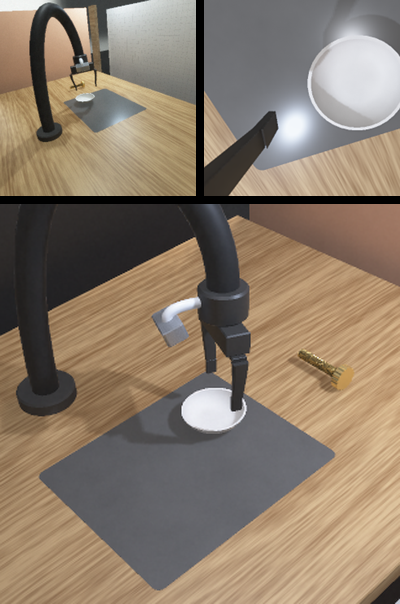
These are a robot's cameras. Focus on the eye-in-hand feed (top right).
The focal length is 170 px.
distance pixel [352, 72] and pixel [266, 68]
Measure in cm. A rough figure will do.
9
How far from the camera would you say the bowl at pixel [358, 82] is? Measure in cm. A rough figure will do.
16
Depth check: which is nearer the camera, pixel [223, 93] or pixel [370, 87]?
pixel [370, 87]
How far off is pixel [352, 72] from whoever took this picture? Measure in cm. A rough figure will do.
16
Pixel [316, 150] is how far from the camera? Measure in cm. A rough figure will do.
22
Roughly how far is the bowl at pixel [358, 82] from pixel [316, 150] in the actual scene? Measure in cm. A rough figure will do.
10
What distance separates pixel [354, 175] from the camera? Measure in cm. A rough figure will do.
22
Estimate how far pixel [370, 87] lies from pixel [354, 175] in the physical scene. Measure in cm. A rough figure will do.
12
